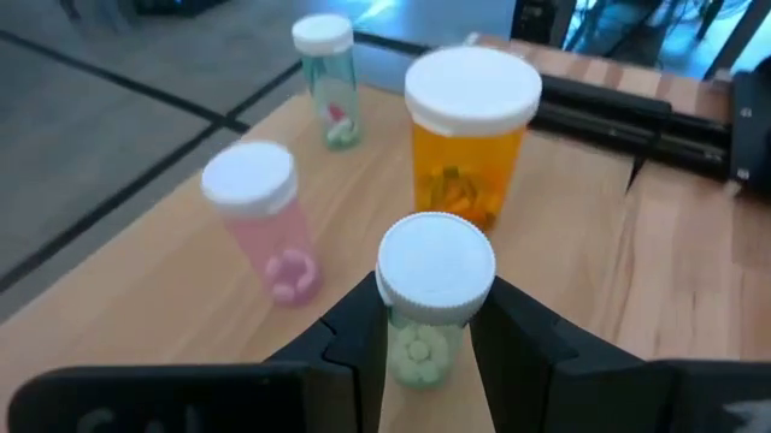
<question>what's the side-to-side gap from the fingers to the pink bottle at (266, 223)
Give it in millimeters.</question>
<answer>46 millimeters left</answer>
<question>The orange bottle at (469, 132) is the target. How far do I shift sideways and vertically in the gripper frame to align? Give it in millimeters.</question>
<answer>15 millimeters right, 39 millimeters up</answer>
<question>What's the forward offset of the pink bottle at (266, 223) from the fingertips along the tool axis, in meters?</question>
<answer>0.011 meters</answer>
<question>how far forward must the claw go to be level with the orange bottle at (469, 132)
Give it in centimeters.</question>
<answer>2.9 centimeters</answer>
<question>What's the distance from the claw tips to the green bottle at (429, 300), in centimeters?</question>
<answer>2.7 centimeters</answer>
